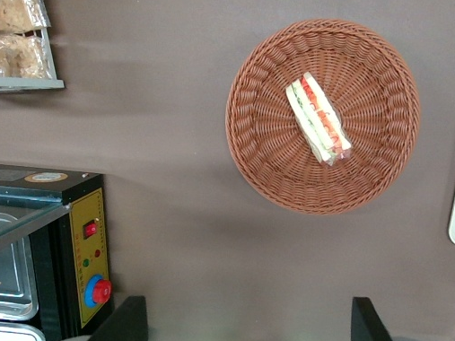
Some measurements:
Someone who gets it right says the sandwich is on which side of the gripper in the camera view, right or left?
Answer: right
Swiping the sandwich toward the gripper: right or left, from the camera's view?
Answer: left
